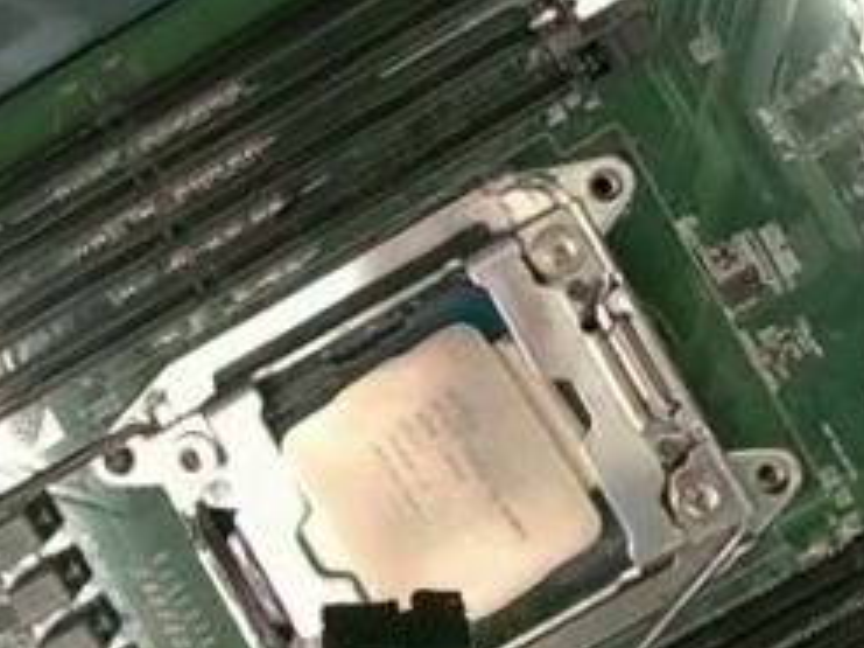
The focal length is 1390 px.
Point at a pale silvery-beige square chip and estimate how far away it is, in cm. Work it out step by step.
Pixel: (438, 481)
Edges: (321, 562), (549, 417)
Span in the image = sqrt((549 - 321)^2 + (562 - 417)^2) = 270 px
Real span ≈ 4.4 cm
Distance from the camera = focal length * real span / span in the image = 1390 * 4.4 / 270 = 22.7 cm
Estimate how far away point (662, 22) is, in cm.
23.2
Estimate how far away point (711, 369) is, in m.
0.231
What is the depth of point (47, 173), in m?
0.236
